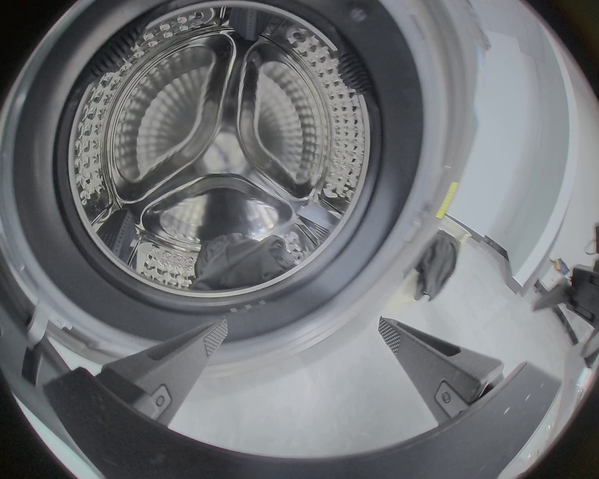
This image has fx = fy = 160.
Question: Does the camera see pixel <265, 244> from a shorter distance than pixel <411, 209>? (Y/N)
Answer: N

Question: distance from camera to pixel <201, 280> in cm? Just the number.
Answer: 22.2

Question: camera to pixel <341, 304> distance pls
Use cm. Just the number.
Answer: 19.4

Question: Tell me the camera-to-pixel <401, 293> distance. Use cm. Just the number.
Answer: 51.2

